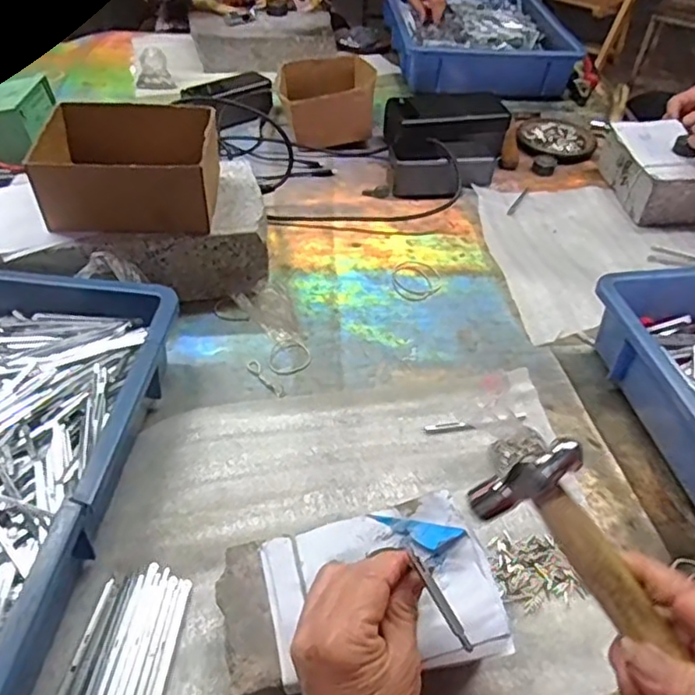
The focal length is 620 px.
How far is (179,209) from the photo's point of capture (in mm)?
552

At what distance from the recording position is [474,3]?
1.16m

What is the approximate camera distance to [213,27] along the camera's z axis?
980 millimetres

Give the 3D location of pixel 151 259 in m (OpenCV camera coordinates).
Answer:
(-0.181, -0.081, 0.570)

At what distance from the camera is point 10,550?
1.268 feet

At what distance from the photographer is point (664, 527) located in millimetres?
464

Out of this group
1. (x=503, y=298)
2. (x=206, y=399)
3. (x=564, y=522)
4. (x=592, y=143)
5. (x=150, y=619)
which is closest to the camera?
(x=564, y=522)

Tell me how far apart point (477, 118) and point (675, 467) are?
494 mm

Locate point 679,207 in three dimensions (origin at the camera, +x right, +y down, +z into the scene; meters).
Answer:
(0.393, -0.165, 0.730)

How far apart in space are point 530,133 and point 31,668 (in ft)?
2.78

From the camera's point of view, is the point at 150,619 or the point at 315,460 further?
the point at 315,460

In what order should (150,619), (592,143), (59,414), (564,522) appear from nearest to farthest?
(564,522), (150,619), (59,414), (592,143)

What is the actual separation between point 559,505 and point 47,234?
47.9cm

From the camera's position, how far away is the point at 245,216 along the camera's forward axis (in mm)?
594

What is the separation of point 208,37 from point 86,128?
47.7 cm

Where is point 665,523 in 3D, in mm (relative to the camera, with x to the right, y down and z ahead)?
(239, 133, 466)

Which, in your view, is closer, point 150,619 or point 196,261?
point 150,619

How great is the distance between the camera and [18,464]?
0.43 meters

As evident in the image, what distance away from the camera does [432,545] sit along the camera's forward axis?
0.39 meters

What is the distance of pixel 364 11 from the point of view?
8.281 feet

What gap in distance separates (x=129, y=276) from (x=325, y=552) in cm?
30.1

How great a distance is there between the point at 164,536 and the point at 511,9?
1.09 metres
